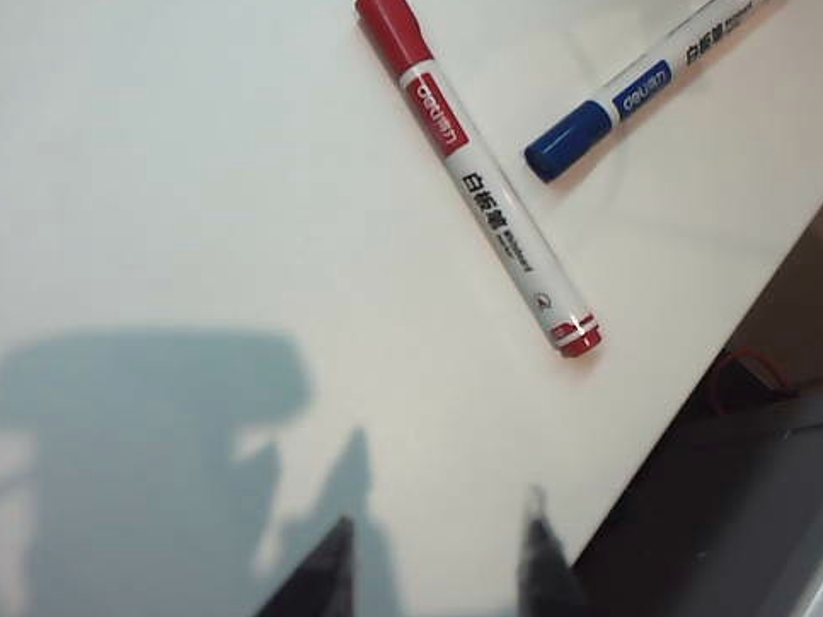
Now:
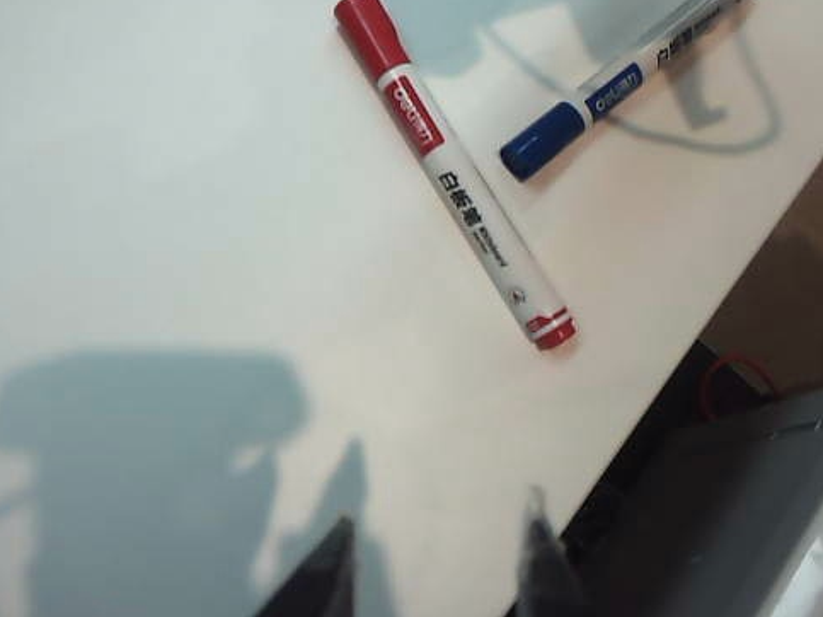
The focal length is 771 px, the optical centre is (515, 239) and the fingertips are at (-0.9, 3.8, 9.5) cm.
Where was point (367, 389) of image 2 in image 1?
[377, 384]
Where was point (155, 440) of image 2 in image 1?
[156, 424]
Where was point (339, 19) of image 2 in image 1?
[361, 14]
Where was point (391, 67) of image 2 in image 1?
[413, 63]
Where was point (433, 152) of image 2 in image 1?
[457, 152]
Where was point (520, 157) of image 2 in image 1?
[545, 158]
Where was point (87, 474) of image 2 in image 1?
[87, 457]
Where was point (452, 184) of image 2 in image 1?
[476, 186]
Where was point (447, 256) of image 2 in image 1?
[467, 257]
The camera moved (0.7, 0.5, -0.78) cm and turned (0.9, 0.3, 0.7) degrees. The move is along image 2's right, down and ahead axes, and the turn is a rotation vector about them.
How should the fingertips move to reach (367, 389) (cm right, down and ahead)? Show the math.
Match in image 1: (377, 384)
Lens distortion: small
With the camera's turn undone = (377, 384) rotated by (-0.9, -0.3, -0.7) degrees = (374, 398)
Disparity in y = 398 - 389 = 9 px, too small to triangulate
Estimated depth: about 25.4 cm
Right of the camera = (x - centre x) * depth / focal length = (367 - 515) * 25.4 / 771 = -4.9 cm
Down from the camera = (y - centre y) * depth / focal length = (389 - 239) * 25.4 / 771 = 4.9 cm
From the fingertips = (right, down, depth) - fingertips = (-4.9, 4.9, 25.4) - (-0.9, 3.8, 9.5) = (-4.0, 1.1, 15.9) cm
Would closing now pinch that exact spot? no
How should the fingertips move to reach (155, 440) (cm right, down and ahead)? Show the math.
Match in image 1: (156, 424)
Lens distortion: small
With the camera's turn undone = (156, 424) rotated by (-0.9, -0.3, -0.7) degrees = (152, 442)
Disparity in x = 152 - 155 = -3 px, too small to triangulate
Estimated depth: about 23.5 cm
Right of the camera = (x - centre x) * depth / focal length = (155 - 515) * 23.5 / 771 = -11.0 cm
Down from the camera = (y - centre y) * depth / focal length = (440 - 239) * 23.5 / 771 = 6.1 cm
From the fingertips = (right, down, depth) - fingertips = (-11.0, 6.1, 23.5) - (-0.9, 3.8, 9.5) = (-10.1, 2.3, 14.0) cm
Would closing now pinch that exact spot? no
